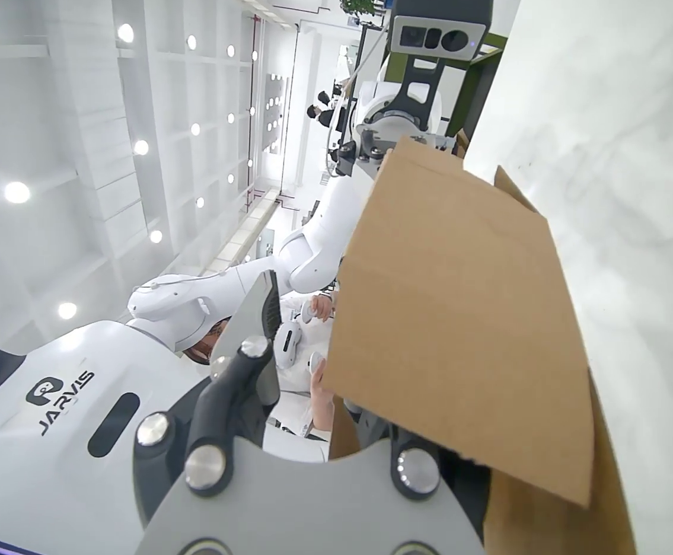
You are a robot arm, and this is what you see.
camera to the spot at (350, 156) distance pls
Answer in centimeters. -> 23.5cm
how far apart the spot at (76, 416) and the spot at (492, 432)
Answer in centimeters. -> 36.9cm
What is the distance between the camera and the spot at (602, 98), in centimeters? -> 25.1cm
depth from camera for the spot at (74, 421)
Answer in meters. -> 0.258m
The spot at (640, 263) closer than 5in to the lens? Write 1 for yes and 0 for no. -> 0
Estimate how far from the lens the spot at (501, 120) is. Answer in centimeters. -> 42.2cm
